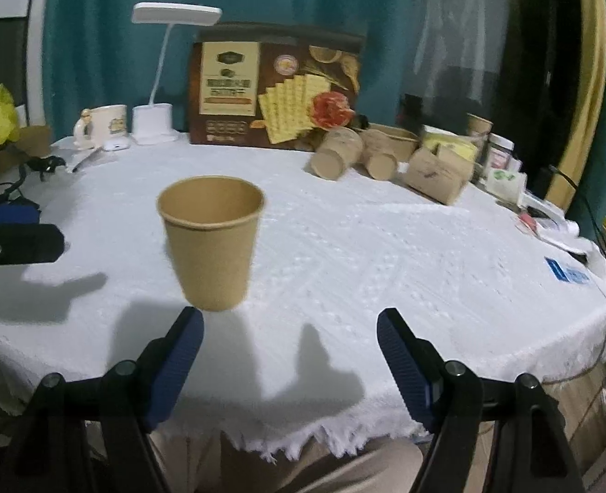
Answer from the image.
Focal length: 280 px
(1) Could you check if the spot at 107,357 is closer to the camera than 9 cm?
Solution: Nope.
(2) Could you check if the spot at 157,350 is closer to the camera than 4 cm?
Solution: Nope.
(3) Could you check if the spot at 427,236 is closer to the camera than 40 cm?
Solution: Yep.
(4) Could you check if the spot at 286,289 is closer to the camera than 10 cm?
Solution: Nope.
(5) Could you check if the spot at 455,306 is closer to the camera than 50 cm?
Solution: Yep.
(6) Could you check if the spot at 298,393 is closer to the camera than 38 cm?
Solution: Yep.
